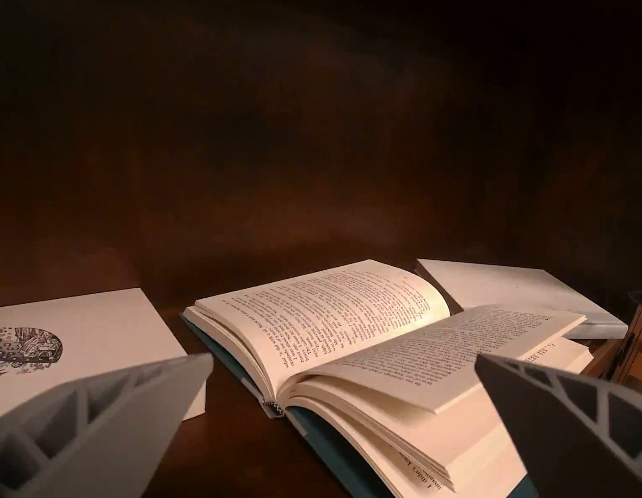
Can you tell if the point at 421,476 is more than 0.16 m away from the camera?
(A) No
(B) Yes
(B)
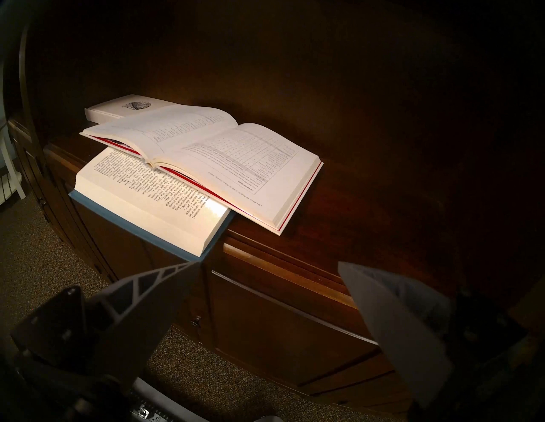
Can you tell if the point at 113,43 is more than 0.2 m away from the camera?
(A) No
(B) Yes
(B)
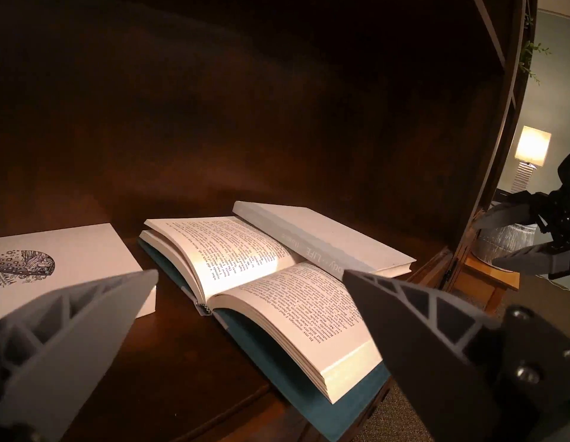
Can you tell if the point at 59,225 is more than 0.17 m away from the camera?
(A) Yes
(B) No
(A)
